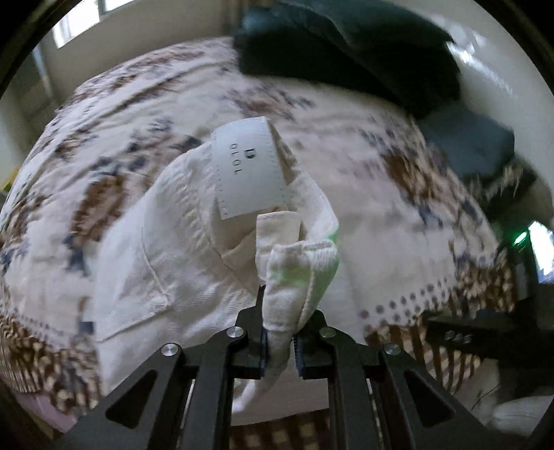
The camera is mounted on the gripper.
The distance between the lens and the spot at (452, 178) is 34.7 centimeters.
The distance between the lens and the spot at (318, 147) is 35.4 centimeters.
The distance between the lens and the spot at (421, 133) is 42.7 centimeters.
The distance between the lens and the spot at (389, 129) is 42.0 centimeters.
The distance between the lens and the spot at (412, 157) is 37.1 centimeters.
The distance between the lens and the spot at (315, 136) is 37.2 centimeters.
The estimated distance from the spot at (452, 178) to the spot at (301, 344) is 49.8 centimeters.
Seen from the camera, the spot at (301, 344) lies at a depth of 7.4 centimeters.
